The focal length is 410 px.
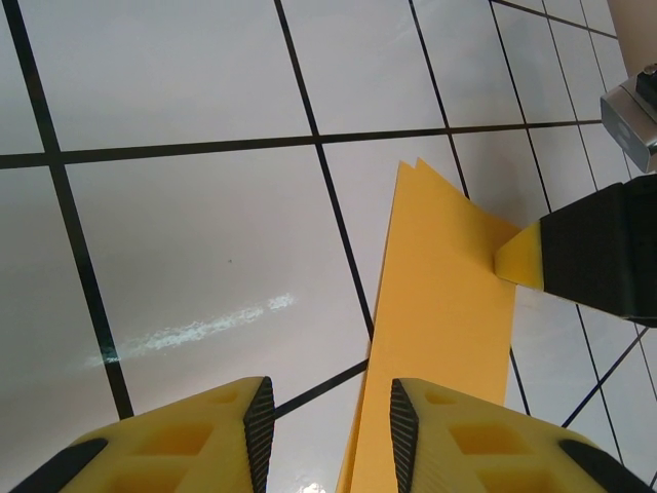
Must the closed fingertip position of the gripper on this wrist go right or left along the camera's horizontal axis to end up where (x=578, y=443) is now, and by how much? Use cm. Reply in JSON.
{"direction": "right", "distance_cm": 3.8}

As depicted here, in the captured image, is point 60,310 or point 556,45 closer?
point 60,310

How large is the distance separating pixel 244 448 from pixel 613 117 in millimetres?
246

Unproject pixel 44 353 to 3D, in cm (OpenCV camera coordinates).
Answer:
(-7.7, 2.9, 11.0)

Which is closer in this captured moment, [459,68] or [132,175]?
[132,175]

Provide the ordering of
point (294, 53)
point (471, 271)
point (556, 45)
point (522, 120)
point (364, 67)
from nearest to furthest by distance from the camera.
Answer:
point (294, 53) < point (364, 67) < point (471, 271) < point (522, 120) < point (556, 45)

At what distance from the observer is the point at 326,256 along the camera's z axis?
0.172m

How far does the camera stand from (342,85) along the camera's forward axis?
19.5cm

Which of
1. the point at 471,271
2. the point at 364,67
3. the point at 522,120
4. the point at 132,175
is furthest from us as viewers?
the point at 522,120

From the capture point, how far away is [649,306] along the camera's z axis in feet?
0.555

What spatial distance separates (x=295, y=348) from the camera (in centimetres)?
15.6

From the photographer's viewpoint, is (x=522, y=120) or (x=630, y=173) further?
(x=630, y=173)

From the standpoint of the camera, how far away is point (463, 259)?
0.747 feet

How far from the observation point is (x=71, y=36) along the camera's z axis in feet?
0.419

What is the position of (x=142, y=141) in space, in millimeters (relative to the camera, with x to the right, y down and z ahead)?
(-62, -36, 135)

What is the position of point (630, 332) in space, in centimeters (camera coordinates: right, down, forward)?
(26.7, 7.3, 35.3)

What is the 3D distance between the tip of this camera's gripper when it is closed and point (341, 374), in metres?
0.075

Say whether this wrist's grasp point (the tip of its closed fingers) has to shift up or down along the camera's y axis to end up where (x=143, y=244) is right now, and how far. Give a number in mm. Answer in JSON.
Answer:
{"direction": "up", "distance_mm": 35}

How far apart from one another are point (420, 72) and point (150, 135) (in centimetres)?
16.3

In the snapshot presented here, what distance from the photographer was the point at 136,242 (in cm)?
12.9

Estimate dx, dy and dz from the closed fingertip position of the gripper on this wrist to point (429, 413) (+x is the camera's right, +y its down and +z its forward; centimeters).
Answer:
(1.7, -0.5, -2.1)

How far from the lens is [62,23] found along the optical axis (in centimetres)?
12.7

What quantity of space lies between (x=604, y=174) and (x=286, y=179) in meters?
0.352

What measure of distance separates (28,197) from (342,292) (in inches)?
4.49

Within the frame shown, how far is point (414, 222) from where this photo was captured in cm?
20.8

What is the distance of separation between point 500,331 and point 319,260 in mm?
132

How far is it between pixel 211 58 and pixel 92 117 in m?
0.052
